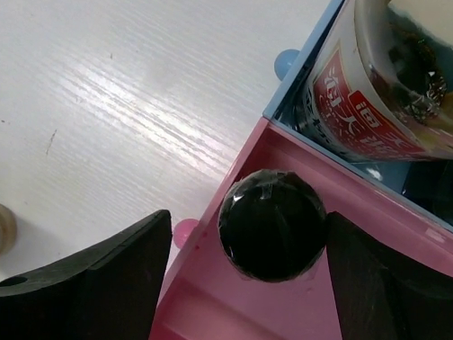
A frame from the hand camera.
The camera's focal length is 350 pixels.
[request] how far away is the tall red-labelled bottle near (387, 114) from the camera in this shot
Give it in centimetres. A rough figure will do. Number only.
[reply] 8
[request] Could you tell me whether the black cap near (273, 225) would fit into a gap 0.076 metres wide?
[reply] yes
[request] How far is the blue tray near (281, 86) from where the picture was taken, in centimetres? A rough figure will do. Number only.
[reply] 16
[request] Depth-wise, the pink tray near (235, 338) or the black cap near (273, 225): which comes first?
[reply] black cap
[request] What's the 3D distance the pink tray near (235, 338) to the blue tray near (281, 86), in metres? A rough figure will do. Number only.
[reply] 0.17
